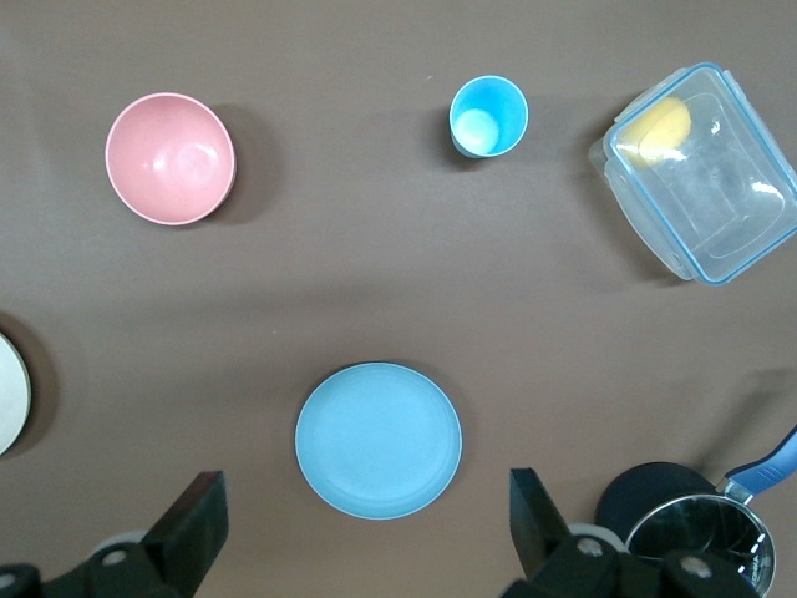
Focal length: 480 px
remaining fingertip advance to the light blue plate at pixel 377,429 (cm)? roughly 42.1 cm
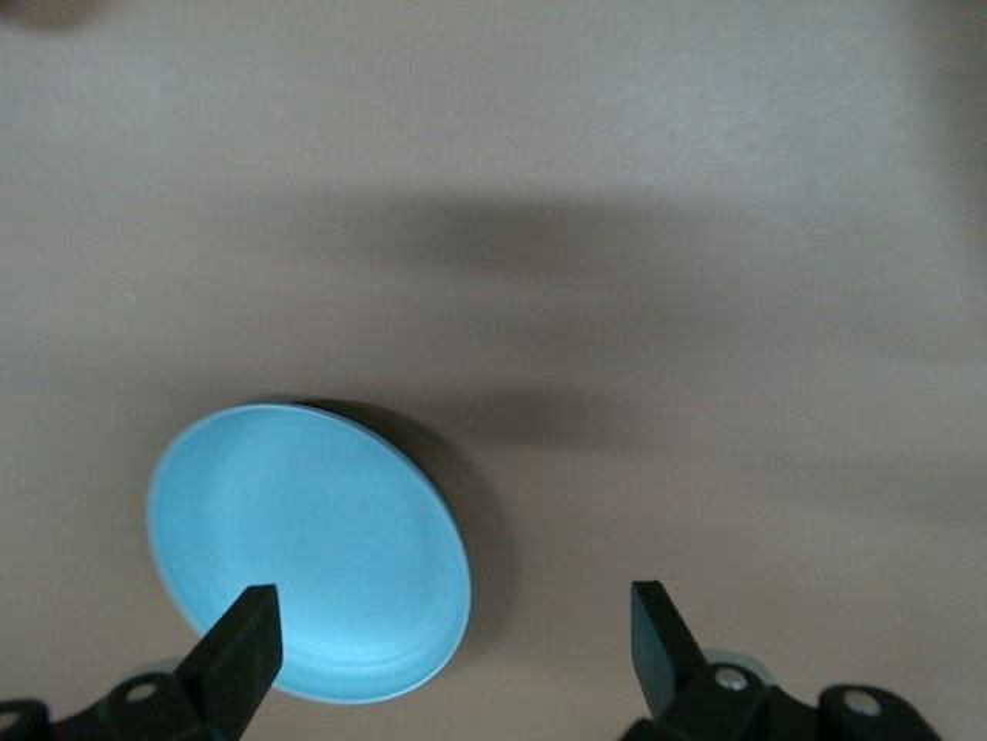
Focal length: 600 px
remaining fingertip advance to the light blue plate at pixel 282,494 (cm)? roughly 19.3 cm
